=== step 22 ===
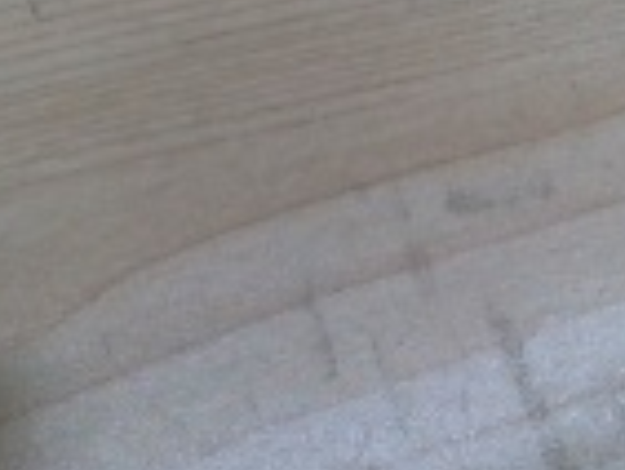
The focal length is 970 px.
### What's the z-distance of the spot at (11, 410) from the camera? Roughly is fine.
10 centimetres.

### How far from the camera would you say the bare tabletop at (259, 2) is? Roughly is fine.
12 centimetres.

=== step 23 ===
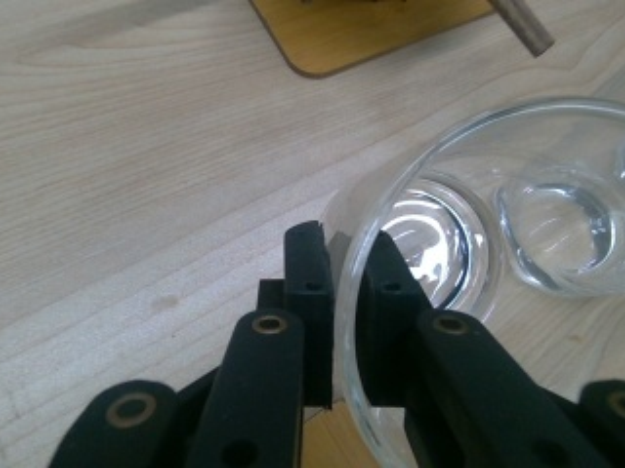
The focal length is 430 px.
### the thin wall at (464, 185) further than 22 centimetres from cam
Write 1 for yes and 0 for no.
0

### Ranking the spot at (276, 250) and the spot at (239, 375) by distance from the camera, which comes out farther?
The spot at (276, 250).

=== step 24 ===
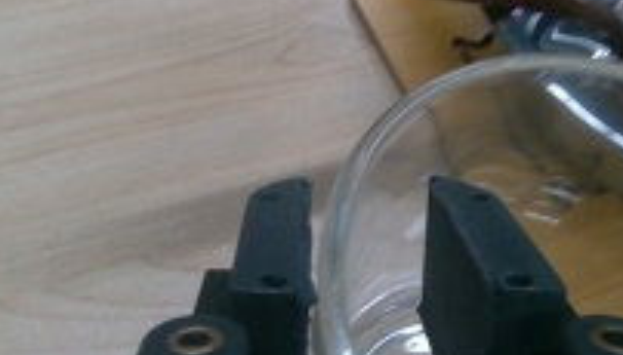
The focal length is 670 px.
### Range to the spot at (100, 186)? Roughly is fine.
17 centimetres.

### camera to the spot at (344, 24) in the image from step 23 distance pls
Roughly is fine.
21 centimetres.

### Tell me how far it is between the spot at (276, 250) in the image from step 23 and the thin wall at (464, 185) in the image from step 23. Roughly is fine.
8 centimetres.

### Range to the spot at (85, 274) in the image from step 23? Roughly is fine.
15 centimetres.

